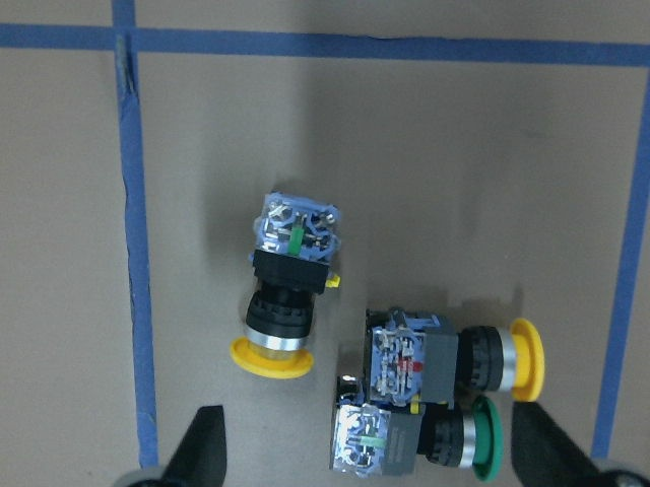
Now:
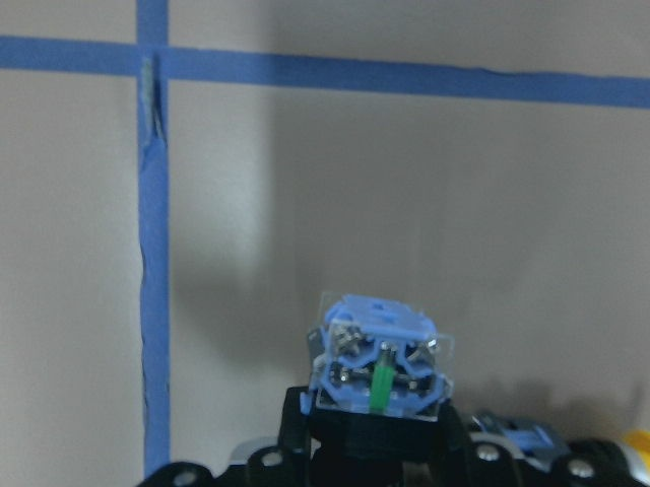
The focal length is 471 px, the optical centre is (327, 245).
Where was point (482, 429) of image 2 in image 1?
[390, 317]
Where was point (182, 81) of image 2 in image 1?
[147, 52]
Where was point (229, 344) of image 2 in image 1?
[191, 253]
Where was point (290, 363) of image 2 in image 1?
[239, 268]
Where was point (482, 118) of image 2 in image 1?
[374, 71]
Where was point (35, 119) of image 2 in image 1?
[42, 84]
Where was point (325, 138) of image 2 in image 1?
[255, 91]
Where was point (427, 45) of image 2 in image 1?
[327, 17]
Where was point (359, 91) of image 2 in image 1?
[278, 55]
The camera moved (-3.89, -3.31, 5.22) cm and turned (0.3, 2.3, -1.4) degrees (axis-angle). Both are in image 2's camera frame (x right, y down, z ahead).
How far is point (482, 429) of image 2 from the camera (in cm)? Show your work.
Same point in image 1: (390, 317)
Lens distortion: small
With the camera's turn undone = (390, 317) rotated by (-0.3, -2.3, 1.4) degrees = (369, 320)
Disparity in x = 369 - 482 = -113 px
Pixels from centre = 369 - 327 = 42 px
Depth = (focal length * move right - pixels from centre * move ahead) / disparity = (471 * (-3.89) - 42 * 5.22) / (-113) = (-1832.19 - 219.24) / (-113) = -2051.43 / (-113) = 18.2 cm
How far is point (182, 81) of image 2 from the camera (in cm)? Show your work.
Same point in image 1: (147, 52)
Lens distortion: small
With the camera's turn undone = (147, 52) rotated by (-0.3, -2.3, 1.4) degrees = (130, 47)
Disparity in x = 130 - 182 = -52 px
Pixels from centre = 130 - 327 = -197 px
Depth = (focal length * move right - pixels from centre * move ahead) / disparity = (471 * (-3.89) - (-197) * 5.22) / (-52) = (-1832.19 - (-1028.34)) / (-52) = -803.85 / (-52) = 15.5 cm
